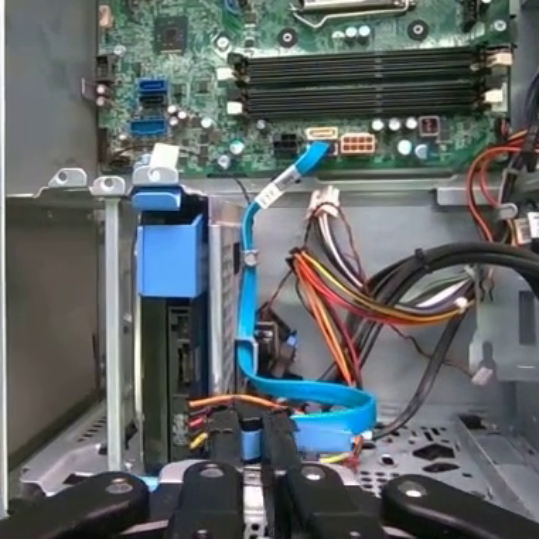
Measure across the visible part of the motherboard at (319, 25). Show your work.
Actual size ≈ 24.5 cm
Endpoints: (98, 25), (509, 25)
Apparent size = 509 - 98 = 411 px
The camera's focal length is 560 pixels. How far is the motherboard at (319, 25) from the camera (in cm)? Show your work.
Depth = focal length × actual size / apparent size = 560 × 24.5 / 411 = 33.4 cm
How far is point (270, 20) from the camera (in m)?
0.342
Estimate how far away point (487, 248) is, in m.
0.259
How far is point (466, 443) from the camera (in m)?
0.296
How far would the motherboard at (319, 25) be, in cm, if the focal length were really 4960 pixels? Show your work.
Depth = focal length × actual size / apparent size = 4960 × 24.5 / 411 = 295.7 cm
